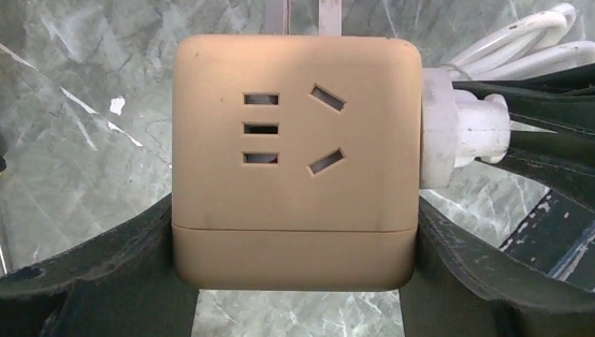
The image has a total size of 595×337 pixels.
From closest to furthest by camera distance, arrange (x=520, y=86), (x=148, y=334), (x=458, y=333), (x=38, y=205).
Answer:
(x=458, y=333)
(x=148, y=334)
(x=520, y=86)
(x=38, y=205)

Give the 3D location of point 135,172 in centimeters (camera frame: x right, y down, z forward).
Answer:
(-7.6, 0.1, 22.5)

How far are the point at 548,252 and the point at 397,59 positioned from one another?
31.1 centimetres

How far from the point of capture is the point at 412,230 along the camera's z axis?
0.10m

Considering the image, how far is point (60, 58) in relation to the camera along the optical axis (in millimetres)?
196

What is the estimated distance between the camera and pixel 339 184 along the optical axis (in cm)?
10.1

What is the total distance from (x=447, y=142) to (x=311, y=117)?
3.5 centimetres

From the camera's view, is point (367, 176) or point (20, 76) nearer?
point (367, 176)

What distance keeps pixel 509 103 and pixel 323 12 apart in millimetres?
67

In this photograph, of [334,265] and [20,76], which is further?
[20,76]

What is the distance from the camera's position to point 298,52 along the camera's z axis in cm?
9.8

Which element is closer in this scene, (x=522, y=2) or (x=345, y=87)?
(x=345, y=87)

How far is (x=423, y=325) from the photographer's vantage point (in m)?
0.11

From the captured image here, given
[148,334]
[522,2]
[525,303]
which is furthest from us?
[522,2]

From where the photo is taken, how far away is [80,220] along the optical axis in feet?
0.74

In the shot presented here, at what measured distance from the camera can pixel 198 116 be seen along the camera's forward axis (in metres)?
0.10

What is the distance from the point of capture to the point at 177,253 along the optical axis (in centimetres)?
10.5

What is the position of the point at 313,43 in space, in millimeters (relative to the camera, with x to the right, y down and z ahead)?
(3, -27, 98)

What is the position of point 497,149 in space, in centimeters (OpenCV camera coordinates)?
(5.3, -0.5, 12.0)

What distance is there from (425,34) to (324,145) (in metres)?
0.17

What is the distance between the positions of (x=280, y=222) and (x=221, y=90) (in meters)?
0.03

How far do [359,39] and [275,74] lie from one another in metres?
0.02

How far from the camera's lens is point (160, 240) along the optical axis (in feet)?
0.34
